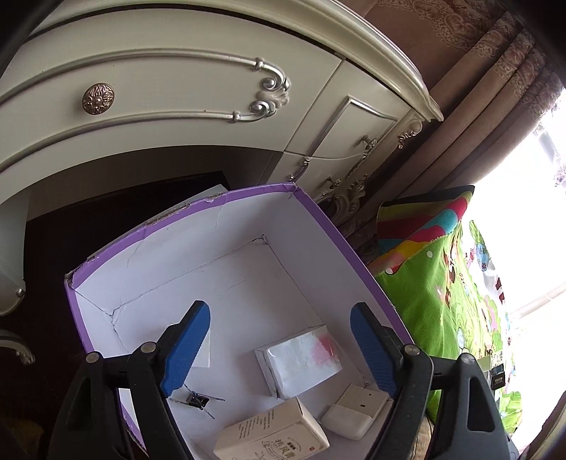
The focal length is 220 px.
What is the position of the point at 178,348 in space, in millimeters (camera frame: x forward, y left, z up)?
(73, 40, -41)

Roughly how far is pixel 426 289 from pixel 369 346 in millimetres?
195

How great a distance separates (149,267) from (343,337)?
25.4cm

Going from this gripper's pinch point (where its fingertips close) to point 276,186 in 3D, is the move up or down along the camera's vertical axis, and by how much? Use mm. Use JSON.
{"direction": "up", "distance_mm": 93}

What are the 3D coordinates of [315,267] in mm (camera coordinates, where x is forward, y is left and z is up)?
(262, -45, -28)

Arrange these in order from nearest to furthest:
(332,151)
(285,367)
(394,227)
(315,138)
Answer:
(285,367)
(315,138)
(332,151)
(394,227)

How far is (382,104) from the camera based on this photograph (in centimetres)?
24.7

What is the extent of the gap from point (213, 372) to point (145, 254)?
14.5 centimetres

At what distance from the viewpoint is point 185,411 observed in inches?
6.55

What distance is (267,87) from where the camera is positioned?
176 millimetres

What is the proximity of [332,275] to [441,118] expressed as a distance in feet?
1.384

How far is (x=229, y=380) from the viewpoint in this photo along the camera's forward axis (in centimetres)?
20.6

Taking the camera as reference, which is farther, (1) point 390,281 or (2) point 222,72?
(1) point 390,281

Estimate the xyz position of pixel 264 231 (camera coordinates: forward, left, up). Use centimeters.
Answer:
(30.4, 2.0, 1.8)

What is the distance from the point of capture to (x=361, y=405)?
215 millimetres

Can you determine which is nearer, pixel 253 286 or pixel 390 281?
pixel 390 281

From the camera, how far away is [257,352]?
22.7 cm

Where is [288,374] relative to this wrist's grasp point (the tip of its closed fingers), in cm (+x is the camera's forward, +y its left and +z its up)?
(7.4, -1.0, -10.5)

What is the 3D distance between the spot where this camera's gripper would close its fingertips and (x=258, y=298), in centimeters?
14.7

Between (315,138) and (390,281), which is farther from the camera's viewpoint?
(315,138)

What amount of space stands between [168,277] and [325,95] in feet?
0.904

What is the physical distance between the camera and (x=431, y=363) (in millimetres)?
56

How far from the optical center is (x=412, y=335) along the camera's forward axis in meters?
0.209

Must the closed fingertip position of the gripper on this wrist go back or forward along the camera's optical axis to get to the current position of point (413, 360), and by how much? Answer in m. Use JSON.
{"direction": "back", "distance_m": 0.070}

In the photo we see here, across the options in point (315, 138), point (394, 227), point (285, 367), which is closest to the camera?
point (285, 367)

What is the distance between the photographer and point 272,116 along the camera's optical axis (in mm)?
214

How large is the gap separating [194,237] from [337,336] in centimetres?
22.7
